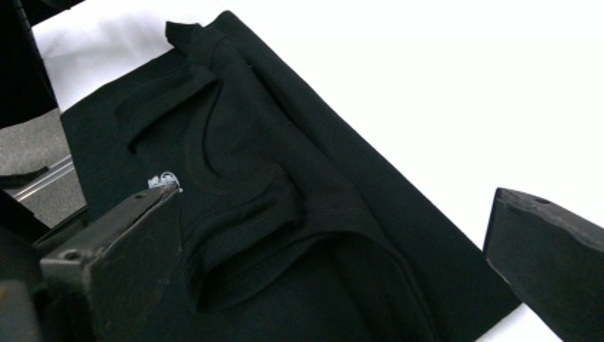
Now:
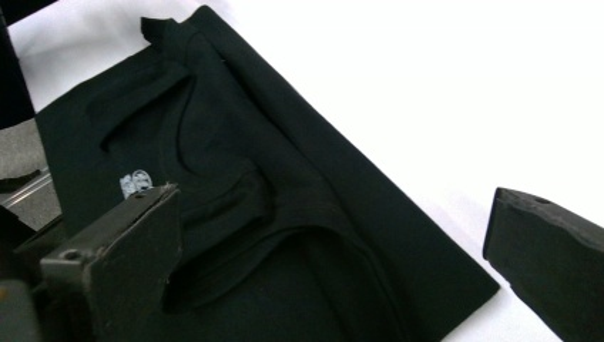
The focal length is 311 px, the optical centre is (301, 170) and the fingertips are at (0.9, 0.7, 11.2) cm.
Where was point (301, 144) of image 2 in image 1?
[329, 151]
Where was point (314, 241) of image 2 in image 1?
[343, 245]
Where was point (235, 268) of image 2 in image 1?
[264, 271]
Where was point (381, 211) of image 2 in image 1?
[406, 216]
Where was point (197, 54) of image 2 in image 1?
[223, 60]
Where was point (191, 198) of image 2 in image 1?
[221, 202]
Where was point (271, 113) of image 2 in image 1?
[298, 119]
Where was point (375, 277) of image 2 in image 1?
[405, 281]
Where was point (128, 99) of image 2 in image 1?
[157, 101]
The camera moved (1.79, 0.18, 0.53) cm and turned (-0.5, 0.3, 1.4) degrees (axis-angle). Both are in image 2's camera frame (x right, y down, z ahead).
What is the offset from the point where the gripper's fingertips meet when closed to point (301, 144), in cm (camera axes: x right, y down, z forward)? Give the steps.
Same point in image 1: (329, 151)
Lens distortion: small
With the camera's turn undone = (329, 151) rotated by (0.5, -0.3, -1.4) degrees = (327, 148)
Shift in x = 327 - 301 = 26 px
Pixels from centre = 327 - 301 = 26 px
Depth = (focal length * move right - pixels from centre * move ahead) / shift = (311 * 1.79 - 26 * 0.53) / 26 = (556.69 - 13.78) / 26 = 542.91 / 26 = 20.9 cm
Right of the camera = (x - centre x) * depth / focal length = (301 - 301) * 20.9 / 311 = 0.0 cm
Down from the camera = (y - centre y) * depth / focal length = (144 - 170) * 20.9 / 311 = -1.7 cm
Offset = (right, down, depth) - fingertips = (0.0, -1.7, 20.9) - (0.9, 0.7, 11.2) = (-0.9, -2.4, 9.7) cm
Would closing now pinch that exact spot? no
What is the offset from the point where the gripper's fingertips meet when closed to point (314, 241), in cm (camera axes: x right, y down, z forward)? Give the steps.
Same point in image 1: (343, 245)
Lens distortion: small
With the camera's turn undone = (343, 245) rotated by (0.5, -0.3, -1.4) degrees = (343, 241)
Shift in x = 343 - 314 = 29 px
Pixels from centre = 343 - 301 = 42 px
Depth = (focal length * move right - pixels from centre * move ahead) / shift = (311 * 1.79 - 42 * 0.53) / 29 = (556.69 - 22.26) / 29 = 534.43 / 29 = 18.4 cm
Right of the camera = (x - centre x) * depth / focal length = (314 - 301) * 18.4 / 311 = 0.8 cm
Down from the camera = (y - centre y) * depth / focal length = (241 - 170) * 18.4 / 311 = 4.2 cm
Offset = (right, down, depth) - fingertips = (0.8, 4.2, 18.4) - (0.9, 0.7, 11.2) = (-0.1, 3.5, 7.2) cm
Would closing now pinch that exact spot? no
